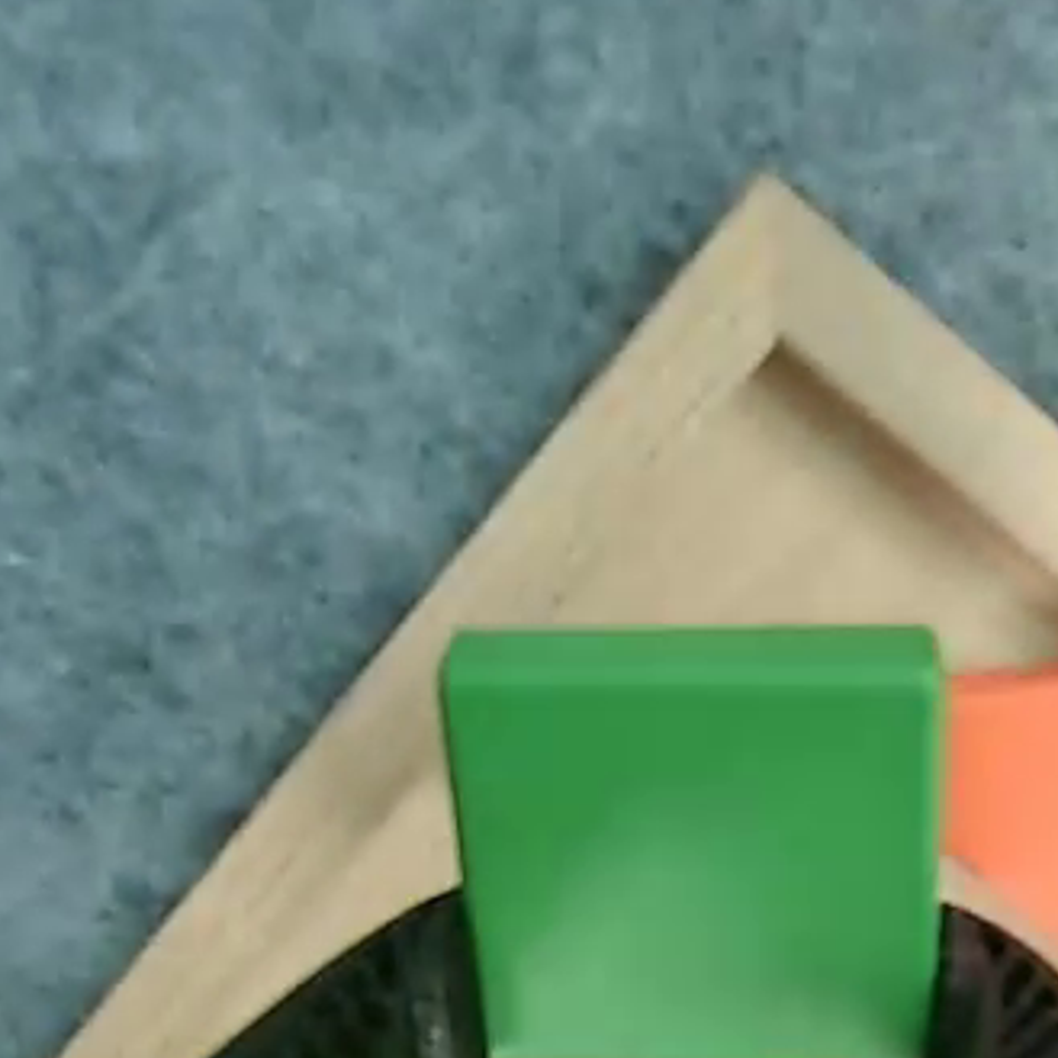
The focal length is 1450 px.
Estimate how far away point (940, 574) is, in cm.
13.4
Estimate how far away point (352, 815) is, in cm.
12.9
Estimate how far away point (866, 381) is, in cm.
12.4
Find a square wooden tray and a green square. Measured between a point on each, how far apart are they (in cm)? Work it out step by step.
Square wooden tray: pixel (545, 548), depth ~ 12.5 cm
Green square: pixel (693, 837), depth ~ 10.6 cm
Offset across the image ~ 2.6 cm
Depth offset = 12.5 - 10.6 = 1.9 cm
Total distance = sqrt(offset across the image**2 + depth offset**2) = sqrt(2.6**2 + 1.9**2) = 3.2 cm
